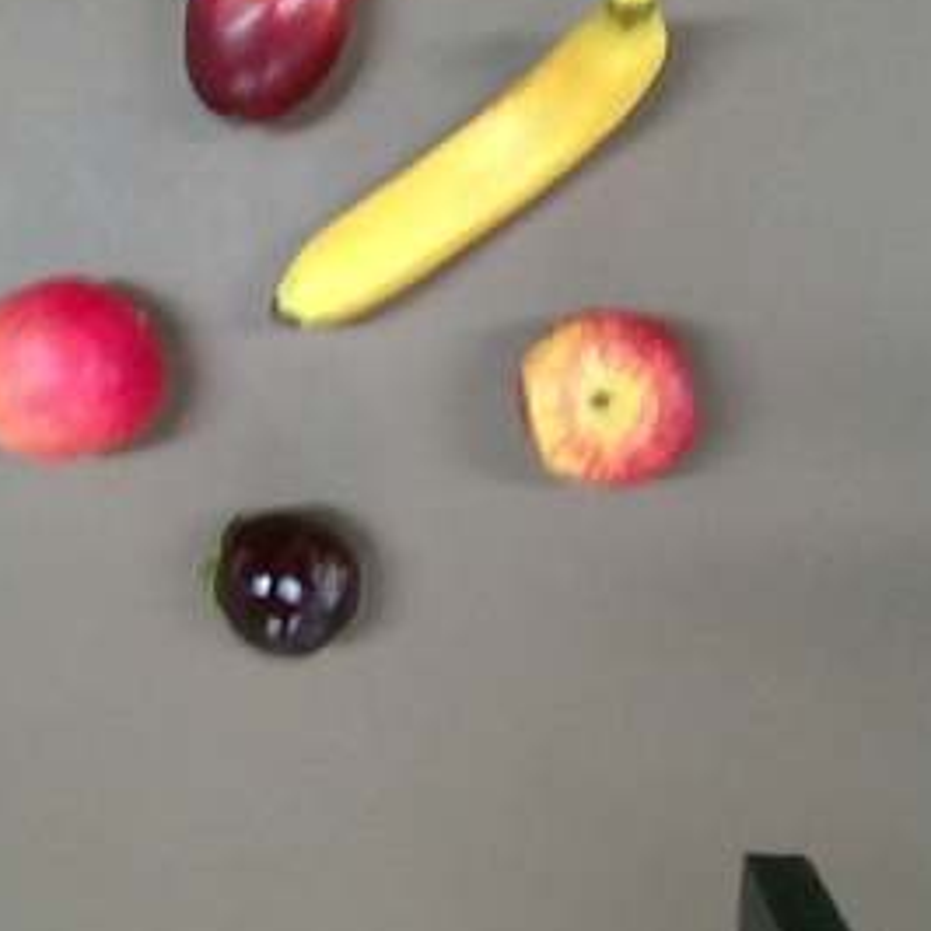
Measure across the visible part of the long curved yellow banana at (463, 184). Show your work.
Real span ≈ 17.9 cm
Endpoints: (303, 324), (659, 14)
Apparent span = √((659 - 303)² + (324 - 14)²) = 472 px
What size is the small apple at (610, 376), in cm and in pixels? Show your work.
Real span ≈ 6.6 cm
Endpoints: (610, 309), (610, 484)
Apparent span = 484 - 309 = 175 px
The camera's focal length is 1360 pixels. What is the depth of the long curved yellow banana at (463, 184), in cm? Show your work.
Depth = focal length × real span / apparent span = 1360 × 17.9 / 472 = 51.6 cm
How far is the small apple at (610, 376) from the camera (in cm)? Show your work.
Depth = focal length × real span / apparent span = 1360 × 6.6 / 175 = 51.3 cm
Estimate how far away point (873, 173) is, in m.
0.554
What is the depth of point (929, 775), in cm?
57.0
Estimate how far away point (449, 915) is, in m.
0.597
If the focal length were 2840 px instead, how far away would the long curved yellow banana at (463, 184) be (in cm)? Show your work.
Depth = focal length × real span / apparent span = 2840 × 17.9 / 472 = 107.7 cm
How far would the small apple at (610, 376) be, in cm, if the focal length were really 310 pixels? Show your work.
Depth = focal length × real span / apparent span = 310 × 6.6 / 175 = 11.7 cm
